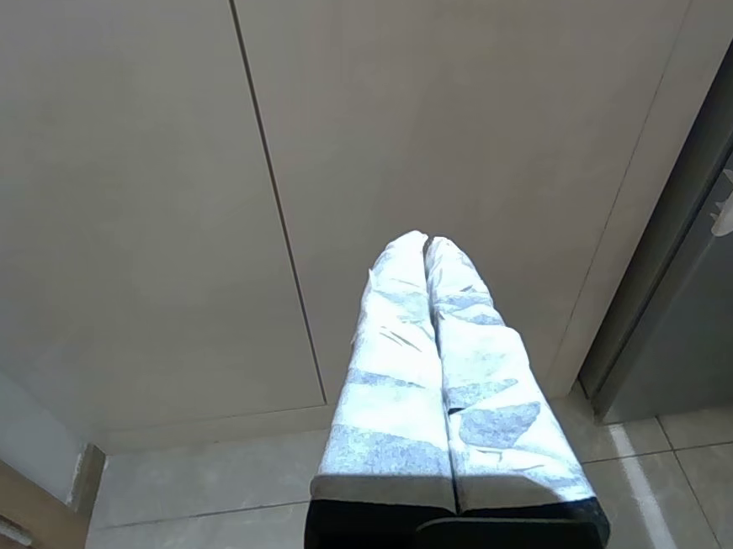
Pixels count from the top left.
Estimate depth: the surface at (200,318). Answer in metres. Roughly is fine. 0.89 metres.
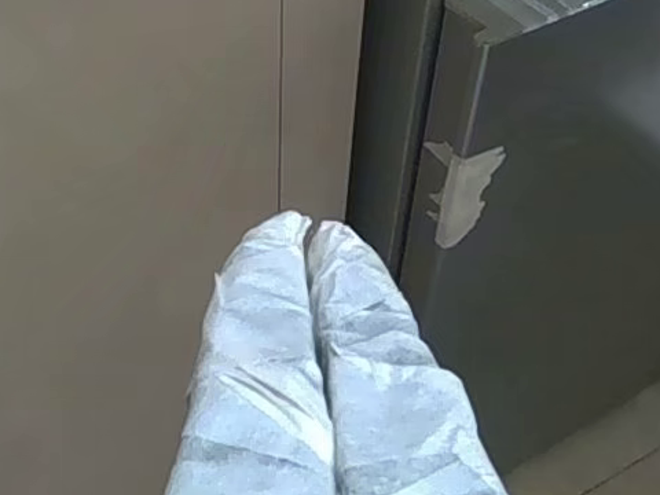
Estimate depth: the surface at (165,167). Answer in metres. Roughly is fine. 0.62 metres.
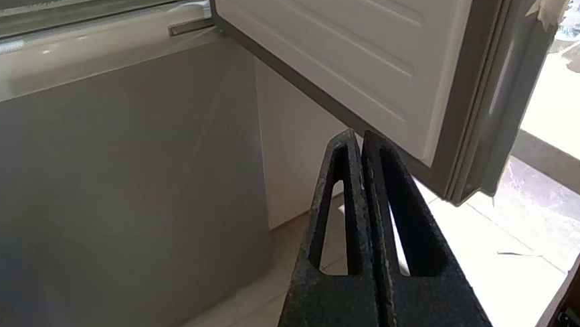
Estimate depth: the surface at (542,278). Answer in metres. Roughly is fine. 1.24 metres.
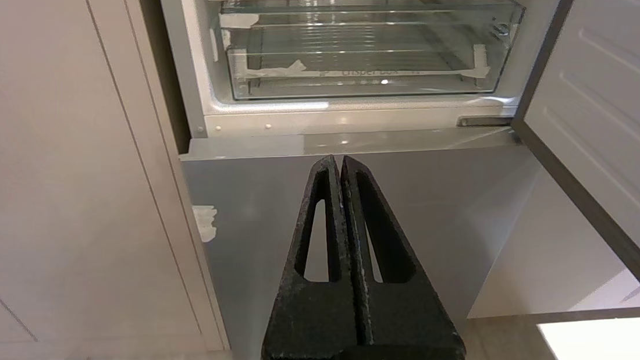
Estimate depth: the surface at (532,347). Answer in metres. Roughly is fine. 1.11 metres.
